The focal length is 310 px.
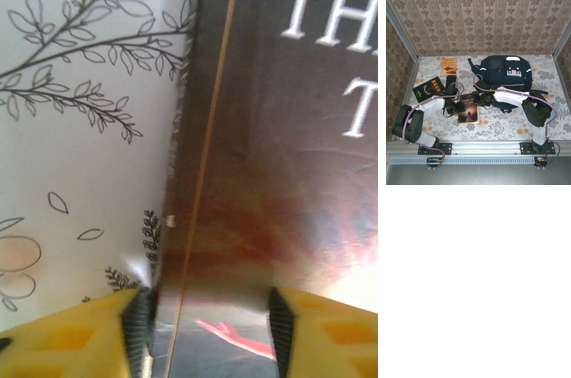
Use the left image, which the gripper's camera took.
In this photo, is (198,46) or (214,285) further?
(214,285)

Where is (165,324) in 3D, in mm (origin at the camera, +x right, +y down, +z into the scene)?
(-7, 43, 96)

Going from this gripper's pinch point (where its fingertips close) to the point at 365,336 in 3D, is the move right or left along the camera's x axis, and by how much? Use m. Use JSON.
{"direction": "right", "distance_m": 0.032}

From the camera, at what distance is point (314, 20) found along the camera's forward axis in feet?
0.208

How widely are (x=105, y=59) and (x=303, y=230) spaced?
66 millimetres

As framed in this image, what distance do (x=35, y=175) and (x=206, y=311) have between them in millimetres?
62

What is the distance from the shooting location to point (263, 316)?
97 mm

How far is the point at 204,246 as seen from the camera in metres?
0.085

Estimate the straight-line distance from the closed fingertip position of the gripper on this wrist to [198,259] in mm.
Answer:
17

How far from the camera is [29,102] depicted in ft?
0.223

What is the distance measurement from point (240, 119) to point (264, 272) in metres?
0.045

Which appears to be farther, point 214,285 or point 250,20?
point 214,285

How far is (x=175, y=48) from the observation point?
72 millimetres

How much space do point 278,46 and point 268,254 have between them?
0.054 m

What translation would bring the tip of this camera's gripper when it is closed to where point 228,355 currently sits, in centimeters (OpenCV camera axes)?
(0.8, 2.3, 1.1)

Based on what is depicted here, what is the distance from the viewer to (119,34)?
6.7cm

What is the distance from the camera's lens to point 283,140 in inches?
2.88

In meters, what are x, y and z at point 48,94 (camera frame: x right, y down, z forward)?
(-0.031, -0.021, 0.068)

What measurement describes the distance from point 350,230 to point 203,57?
0.198 feet

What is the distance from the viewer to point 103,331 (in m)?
0.067

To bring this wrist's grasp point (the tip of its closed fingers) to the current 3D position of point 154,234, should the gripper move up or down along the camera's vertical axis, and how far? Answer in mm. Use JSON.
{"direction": "up", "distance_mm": 21}

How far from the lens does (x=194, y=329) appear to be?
0.319ft

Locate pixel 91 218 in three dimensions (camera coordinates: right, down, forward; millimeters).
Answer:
(-26, 8, 82)

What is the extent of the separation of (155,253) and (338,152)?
0.058m
